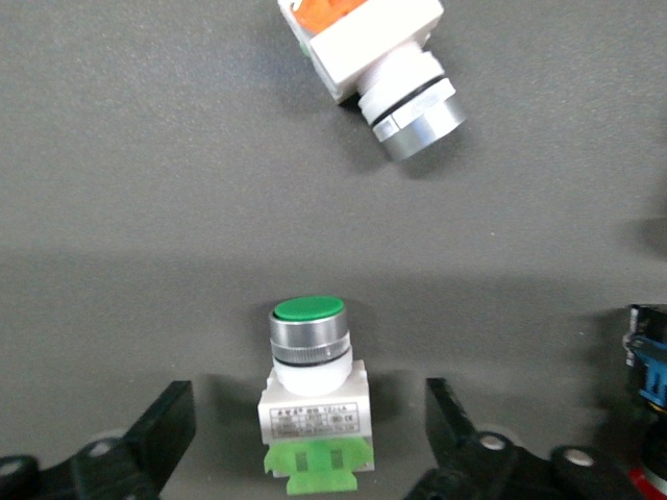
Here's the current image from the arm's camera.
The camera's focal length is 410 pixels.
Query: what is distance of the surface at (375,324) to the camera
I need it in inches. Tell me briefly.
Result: Maybe 6.1 inches.
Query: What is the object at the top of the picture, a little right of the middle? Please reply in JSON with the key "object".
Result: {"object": "push-button switch with a white body, a silver metal collar and an orange part"}
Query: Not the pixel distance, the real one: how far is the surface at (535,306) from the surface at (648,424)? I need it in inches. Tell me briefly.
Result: Close to 2.4 inches.
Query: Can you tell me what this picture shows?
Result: Two push-button switches with white bodies lie on a grey surface, one of them between the black fingers of a gripper, with part of a black, blue and red item at the right edge.
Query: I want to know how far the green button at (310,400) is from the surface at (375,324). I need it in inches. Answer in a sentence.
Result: It's about 1.5 inches.
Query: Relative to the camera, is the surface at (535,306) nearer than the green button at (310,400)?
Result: no
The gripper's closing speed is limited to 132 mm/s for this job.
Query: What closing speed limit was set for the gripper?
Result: 132 mm/s
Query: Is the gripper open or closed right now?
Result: The gripper is open, with a wide gap between its two black fingers.
